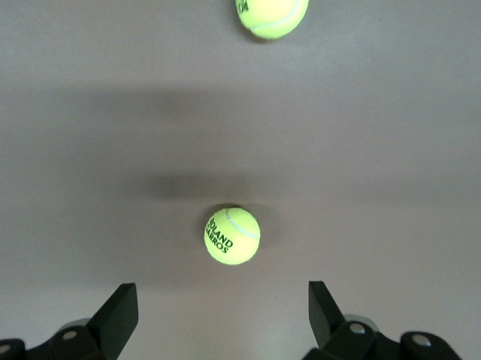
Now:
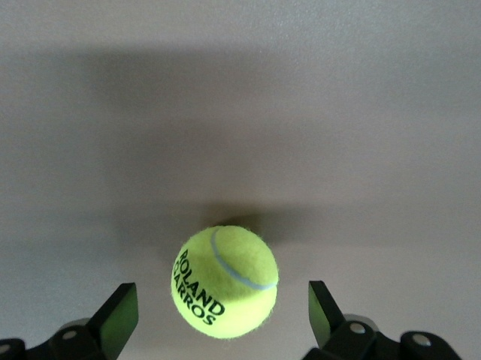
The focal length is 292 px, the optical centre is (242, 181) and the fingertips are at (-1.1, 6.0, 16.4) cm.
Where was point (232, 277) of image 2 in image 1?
[236, 229]
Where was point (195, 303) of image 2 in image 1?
[218, 241]
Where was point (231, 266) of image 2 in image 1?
[236, 224]
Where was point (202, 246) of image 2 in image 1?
[221, 216]
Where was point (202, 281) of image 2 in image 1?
[222, 231]
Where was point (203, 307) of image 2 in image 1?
[222, 243]
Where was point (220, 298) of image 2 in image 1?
[231, 238]
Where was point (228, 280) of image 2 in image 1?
[235, 230]
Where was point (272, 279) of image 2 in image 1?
[256, 233]
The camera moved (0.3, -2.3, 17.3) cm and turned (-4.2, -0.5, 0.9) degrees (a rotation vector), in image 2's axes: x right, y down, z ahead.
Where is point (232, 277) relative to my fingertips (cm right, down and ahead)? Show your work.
Match in image 1: (236, 229)
Lens distortion: small
With the camera's turn undone = (236, 229) rotated by (4.2, 0.5, -0.9) degrees = (239, 207)
Disparity in y = 207 - 277 = -70 px
Pixels from centre = 207 - 181 = 26 px
Depth = (focal length * move down - pixels from centre * move ahead) / disparity = (292 * (-2.3) - 26 * 17.3) / (-70) = (-671.6 - 449.8) / (-70) = -1121.4 / (-70) = 16.0 cm
Right of the camera = (x - centre x) * depth / focal length = (232 - 242) * 16.0 / 292 = -0.5 cm
Down from the camera = (y - centre y) * depth / focal length = (277 - 181) * 16.0 / 292 = 5.3 cm
Offset = (right, down, depth) - fingertips = (-0.5, 5.3, 16.0) - (-1.1, 6.0, 16.4) = (0.6, -0.7, -0.4) cm
Between the fingers? yes
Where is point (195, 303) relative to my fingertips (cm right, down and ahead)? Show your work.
Match in image 1: (218, 241)
Lens distortion: small
With the camera's turn undone = (218, 241) rotated by (4.2, 0.5, -0.9) degrees = (222, 219)
Disparity in y = 219 - 303 = -84 px
Pixels from centre = 219 - 181 = 38 px
Depth = (focal length * move down - pixels from centre * move ahead) / disparity = (292 * (-2.3) - 38 * 17.3) / (-84) = (-671.6 - 657.4) / (-84) = -1329 / (-84) = 15.8 cm
Right of the camera = (x - centre x) * depth / focal length = (195 - 242) * 15.8 / 292 = -2.5 cm
Down from the camera = (y - centre y) * depth / focal length = (303 - 181) * 15.8 / 292 = 6.6 cm
Offset = (right, down, depth) - fingertips = (-2.5, 6.6, 15.8) - (-1.1, 6.0, 16.4) = (-1.4, 0.6, -0.6) cm
Between the fingers? yes
